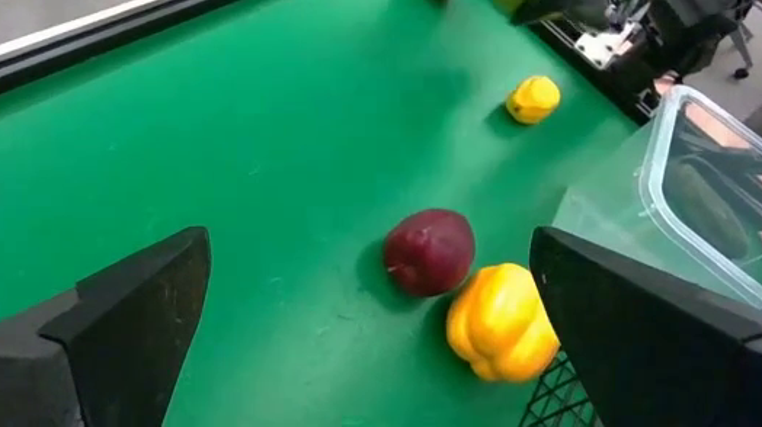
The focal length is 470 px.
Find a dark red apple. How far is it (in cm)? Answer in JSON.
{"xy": [429, 250], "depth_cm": 34.6}
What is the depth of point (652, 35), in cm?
59.3
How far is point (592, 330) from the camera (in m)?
0.086
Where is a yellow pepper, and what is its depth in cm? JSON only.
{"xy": [500, 323], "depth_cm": 32.7}
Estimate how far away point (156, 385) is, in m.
0.082
